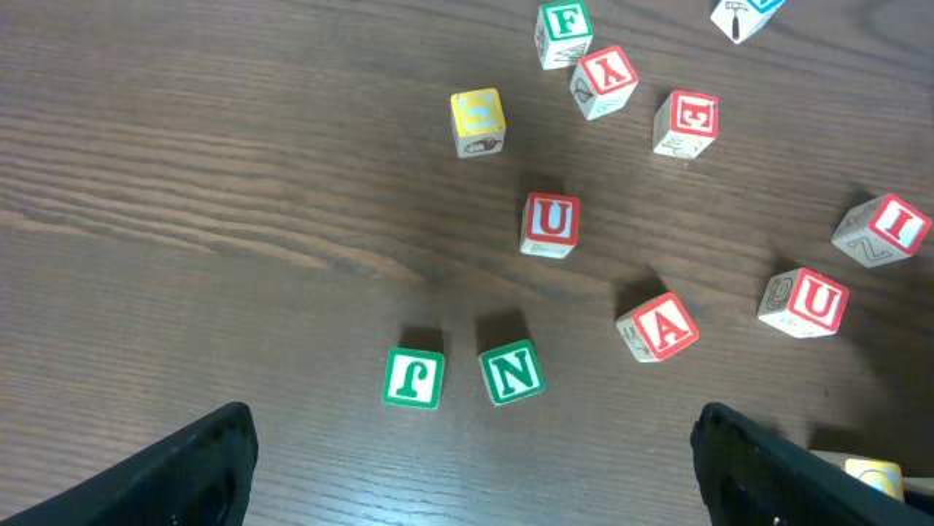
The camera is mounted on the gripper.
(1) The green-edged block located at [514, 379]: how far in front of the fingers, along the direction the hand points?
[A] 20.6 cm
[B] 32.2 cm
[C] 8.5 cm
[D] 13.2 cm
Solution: D
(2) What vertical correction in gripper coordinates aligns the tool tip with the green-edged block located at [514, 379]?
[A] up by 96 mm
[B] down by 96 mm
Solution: B
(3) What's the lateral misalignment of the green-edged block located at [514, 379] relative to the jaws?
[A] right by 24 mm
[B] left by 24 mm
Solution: A
